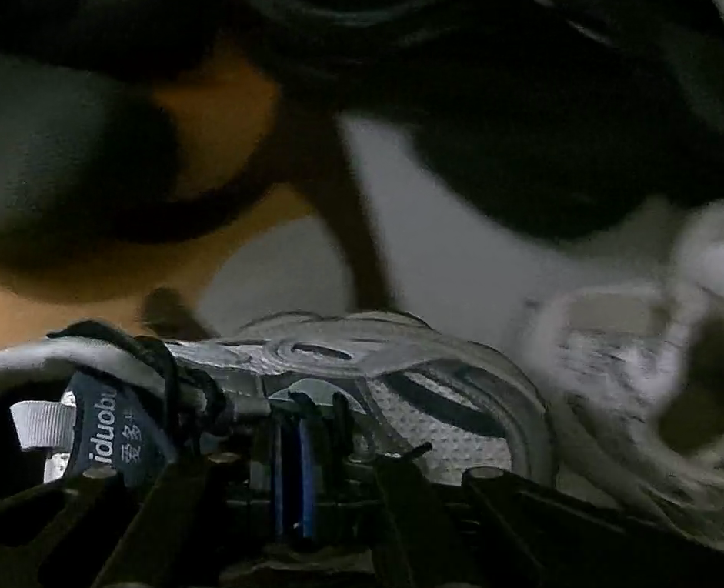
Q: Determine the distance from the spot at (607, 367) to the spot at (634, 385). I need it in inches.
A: About 0.7 inches
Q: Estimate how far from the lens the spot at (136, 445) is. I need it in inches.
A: About 4.9 inches
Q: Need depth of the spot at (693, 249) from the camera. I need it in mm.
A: About 280 millimetres
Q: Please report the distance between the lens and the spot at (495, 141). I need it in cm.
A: About 26.4 centimetres
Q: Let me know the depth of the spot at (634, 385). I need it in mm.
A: About 201 millimetres
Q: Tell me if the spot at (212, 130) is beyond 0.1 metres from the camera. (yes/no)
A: Yes
